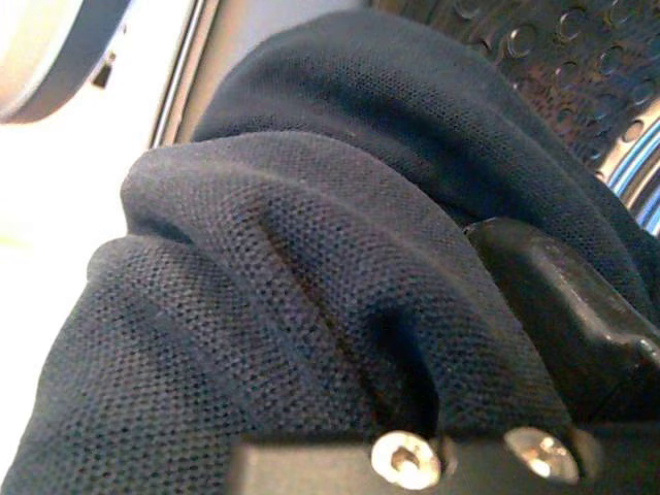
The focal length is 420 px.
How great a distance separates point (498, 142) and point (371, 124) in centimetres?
2.5

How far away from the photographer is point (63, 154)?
218 millimetres

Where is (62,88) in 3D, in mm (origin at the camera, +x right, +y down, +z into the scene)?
(-126, -73, 196)

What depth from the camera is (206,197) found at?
0.202ft

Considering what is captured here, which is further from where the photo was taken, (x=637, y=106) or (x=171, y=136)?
(x=637, y=106)

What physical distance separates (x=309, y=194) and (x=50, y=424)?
5.2 cm

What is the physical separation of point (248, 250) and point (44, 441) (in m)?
0.042

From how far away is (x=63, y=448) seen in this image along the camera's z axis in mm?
60

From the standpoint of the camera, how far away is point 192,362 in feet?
0.187

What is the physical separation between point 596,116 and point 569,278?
1.555ft

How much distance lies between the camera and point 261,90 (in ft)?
0.300

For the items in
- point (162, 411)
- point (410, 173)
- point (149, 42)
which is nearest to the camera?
point (162, 411)

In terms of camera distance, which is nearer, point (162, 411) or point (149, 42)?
point (162, 411)

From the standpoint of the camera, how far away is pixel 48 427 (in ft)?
0.205

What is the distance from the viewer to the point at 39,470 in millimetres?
60

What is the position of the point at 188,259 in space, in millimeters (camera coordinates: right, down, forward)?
(-20, 2, 61)

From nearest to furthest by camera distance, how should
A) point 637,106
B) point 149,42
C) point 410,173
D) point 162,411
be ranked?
point 162,411 < point 410,173 < point 149,42 < point 637,106

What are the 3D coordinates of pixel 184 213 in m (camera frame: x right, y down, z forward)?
(-0.022, -0.004, 0.062)

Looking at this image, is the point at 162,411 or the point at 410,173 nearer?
the point at 162,411

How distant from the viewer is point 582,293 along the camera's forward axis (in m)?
0.063

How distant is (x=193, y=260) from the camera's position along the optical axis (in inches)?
2.38

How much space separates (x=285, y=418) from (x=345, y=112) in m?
0.058

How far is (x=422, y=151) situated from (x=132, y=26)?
16.4cm
